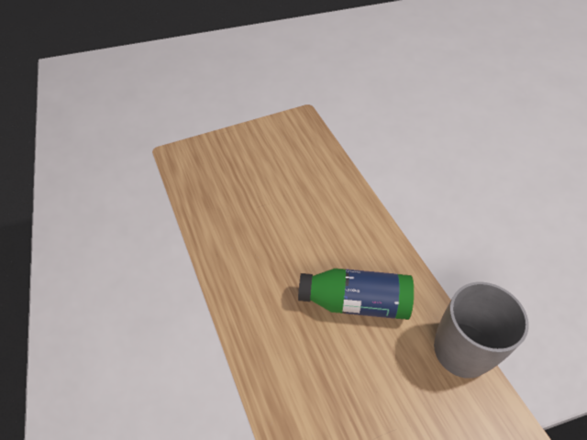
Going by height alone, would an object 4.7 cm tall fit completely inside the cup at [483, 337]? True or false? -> True.
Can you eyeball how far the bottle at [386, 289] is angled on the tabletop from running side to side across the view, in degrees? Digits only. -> 6
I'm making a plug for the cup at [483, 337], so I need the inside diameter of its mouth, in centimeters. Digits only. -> 6.3
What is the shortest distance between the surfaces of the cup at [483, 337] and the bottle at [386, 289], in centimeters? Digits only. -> 2.8
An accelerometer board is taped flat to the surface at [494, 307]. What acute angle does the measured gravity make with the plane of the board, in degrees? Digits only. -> 1
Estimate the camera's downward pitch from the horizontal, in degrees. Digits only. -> 53
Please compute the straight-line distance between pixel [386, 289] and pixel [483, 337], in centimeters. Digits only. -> 11.8
